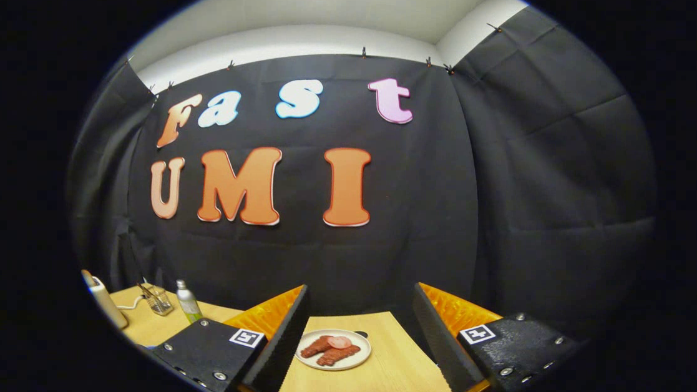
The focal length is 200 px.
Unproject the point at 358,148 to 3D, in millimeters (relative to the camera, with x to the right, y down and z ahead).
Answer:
(33, -189, 696)

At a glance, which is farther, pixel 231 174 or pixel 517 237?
pixel 231 174

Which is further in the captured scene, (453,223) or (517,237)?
(453,223)

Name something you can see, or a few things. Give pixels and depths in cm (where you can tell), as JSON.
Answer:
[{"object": "slim silver bottle", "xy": [188, 301]}, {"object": "light wooden table", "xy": [388, 376]}, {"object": "small clear glass container", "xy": [157, 300]}, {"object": "round white plate", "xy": [334, 349], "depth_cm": 37.6}]

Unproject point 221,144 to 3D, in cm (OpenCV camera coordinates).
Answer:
(-49.8, -23.4, 66.9)

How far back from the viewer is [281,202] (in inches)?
25.88

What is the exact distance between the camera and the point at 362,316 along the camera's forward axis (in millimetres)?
613

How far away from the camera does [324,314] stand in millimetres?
635

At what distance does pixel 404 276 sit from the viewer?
0.67 metres

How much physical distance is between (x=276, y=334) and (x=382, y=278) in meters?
0.66

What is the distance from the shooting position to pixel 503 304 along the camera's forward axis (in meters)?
0.48

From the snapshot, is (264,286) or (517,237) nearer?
(517,237)

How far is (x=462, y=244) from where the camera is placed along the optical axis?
66.6cm

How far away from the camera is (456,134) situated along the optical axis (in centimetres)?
71.4

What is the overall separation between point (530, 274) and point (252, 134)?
3.714ft

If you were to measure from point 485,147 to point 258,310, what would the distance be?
2.762 ft

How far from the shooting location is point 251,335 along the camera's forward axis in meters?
0.06

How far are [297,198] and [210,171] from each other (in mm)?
380
